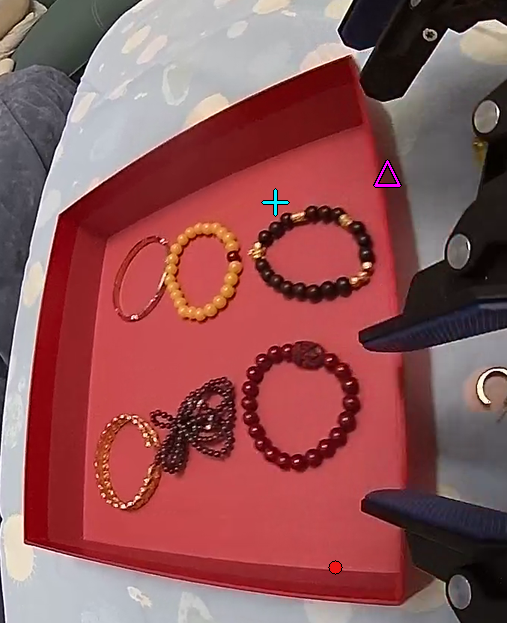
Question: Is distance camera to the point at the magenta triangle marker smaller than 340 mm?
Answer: yes

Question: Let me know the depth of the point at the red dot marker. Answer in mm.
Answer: roughly 173 mm

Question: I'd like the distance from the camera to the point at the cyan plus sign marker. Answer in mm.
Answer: roughly 266 mm

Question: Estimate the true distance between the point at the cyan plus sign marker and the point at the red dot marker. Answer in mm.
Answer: roughly 198 mm

